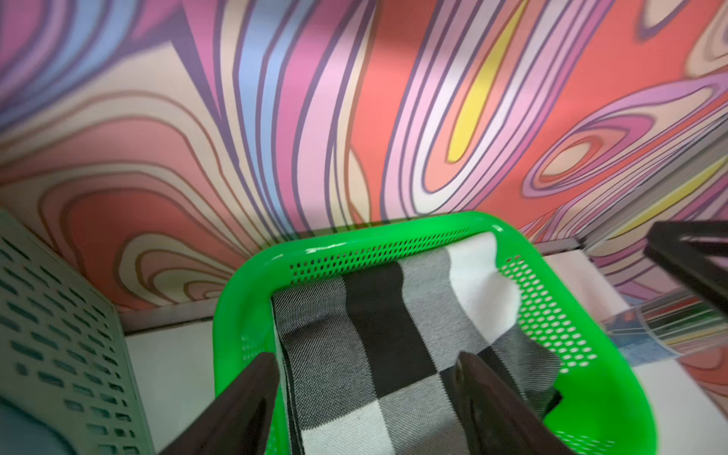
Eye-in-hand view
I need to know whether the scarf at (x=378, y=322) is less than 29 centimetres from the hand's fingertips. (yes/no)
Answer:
Yes.
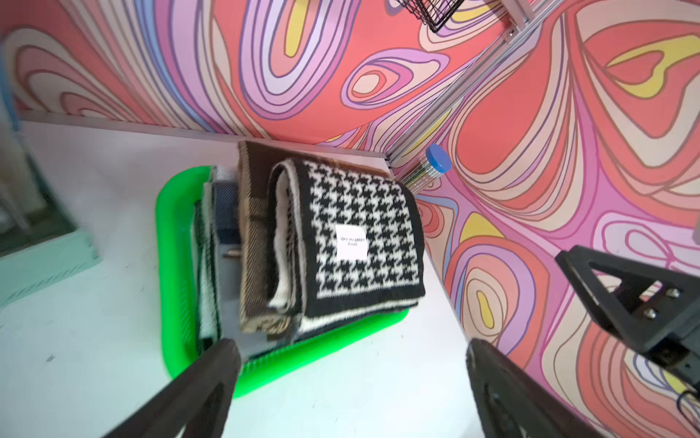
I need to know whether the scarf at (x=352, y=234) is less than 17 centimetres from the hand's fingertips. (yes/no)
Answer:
No.
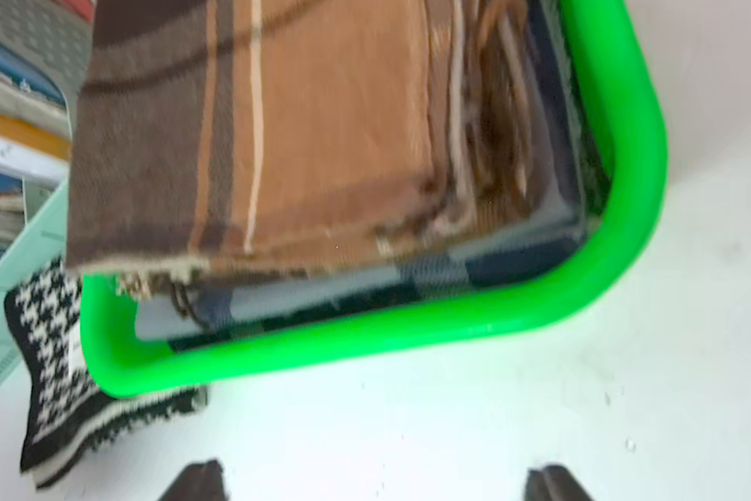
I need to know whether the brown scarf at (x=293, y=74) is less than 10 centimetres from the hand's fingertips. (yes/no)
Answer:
No.
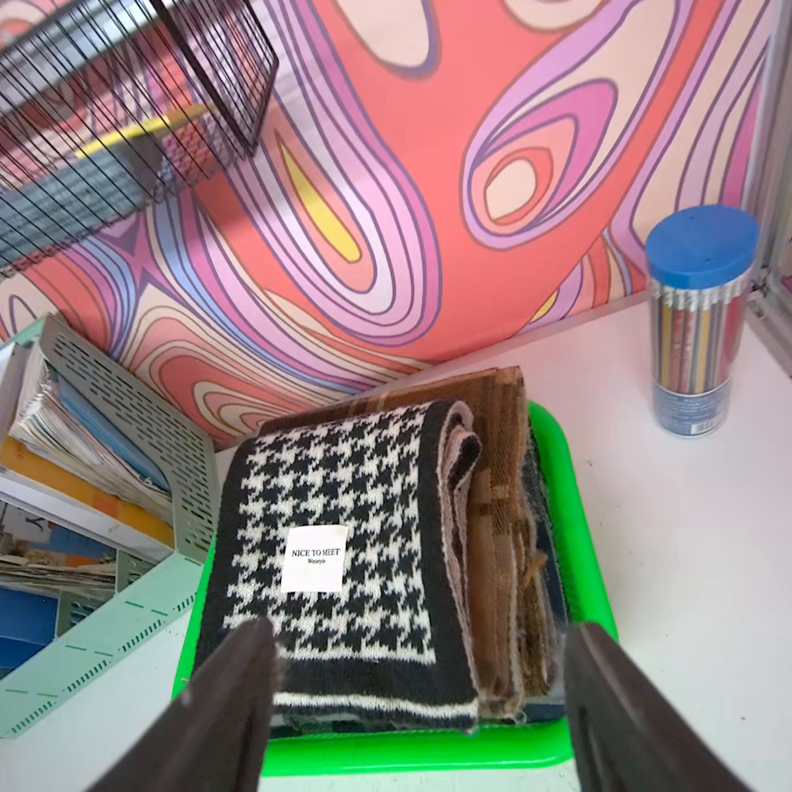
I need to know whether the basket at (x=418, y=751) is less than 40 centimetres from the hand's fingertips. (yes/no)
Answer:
Yes.
